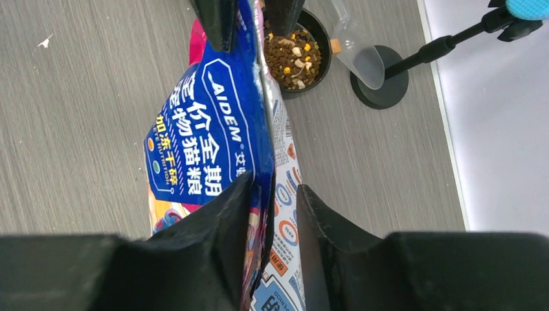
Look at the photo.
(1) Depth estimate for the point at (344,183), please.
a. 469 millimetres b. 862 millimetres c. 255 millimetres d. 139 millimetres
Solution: a. 469 millimetres
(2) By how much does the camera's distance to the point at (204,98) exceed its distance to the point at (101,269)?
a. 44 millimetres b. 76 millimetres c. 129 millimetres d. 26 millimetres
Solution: c. 129 millimetres
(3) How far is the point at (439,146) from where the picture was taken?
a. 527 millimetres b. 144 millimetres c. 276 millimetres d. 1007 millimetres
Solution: a. 527 millimetres
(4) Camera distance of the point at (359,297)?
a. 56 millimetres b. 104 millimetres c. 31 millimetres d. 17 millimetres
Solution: a. 56 millimetres
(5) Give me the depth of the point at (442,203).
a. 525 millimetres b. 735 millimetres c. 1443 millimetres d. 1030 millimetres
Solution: a. 525 millimetres
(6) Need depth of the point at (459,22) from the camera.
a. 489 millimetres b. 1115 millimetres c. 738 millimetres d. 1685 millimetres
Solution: a. 489 millimetres
